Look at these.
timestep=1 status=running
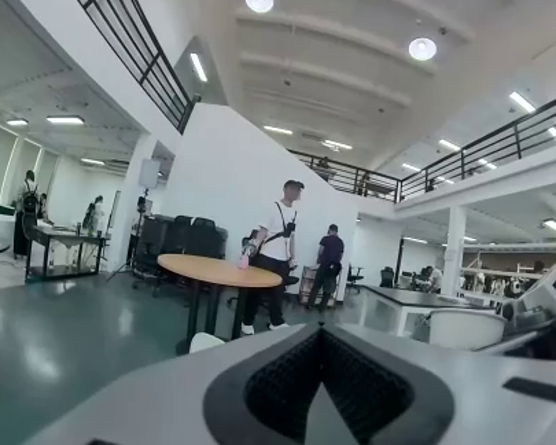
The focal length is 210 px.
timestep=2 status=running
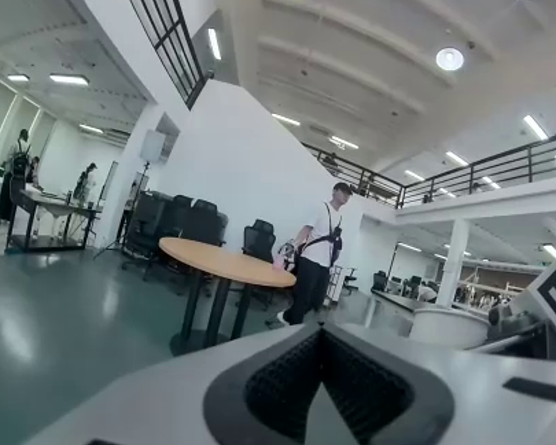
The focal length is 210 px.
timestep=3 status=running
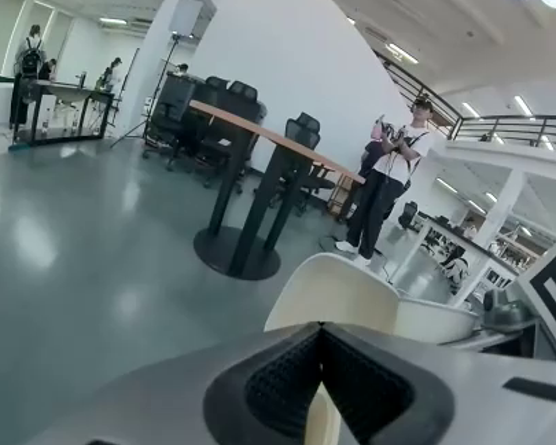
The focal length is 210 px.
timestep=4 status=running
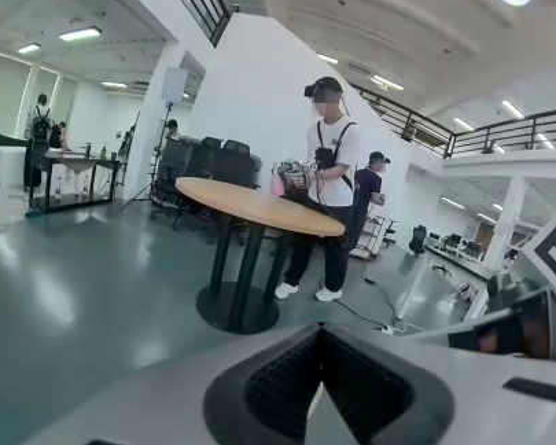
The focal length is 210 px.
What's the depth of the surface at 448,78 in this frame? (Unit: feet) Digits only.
14.2
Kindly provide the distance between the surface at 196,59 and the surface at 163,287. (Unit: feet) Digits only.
11.3
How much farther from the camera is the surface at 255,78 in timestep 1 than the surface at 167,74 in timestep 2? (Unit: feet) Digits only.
10.8
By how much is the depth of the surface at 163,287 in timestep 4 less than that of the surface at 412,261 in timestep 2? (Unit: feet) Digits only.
16.8
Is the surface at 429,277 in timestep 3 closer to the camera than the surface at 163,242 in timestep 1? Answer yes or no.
Yes.
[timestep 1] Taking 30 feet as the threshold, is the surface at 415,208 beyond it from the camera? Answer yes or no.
No.
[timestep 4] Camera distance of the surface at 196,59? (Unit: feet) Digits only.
9.3
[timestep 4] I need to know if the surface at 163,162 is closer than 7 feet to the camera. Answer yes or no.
No.
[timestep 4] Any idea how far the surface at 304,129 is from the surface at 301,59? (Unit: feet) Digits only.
4.1
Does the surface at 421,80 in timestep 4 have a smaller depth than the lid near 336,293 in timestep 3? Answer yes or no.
No.
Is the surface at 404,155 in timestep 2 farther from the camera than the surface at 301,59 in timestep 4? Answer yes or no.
Yes.
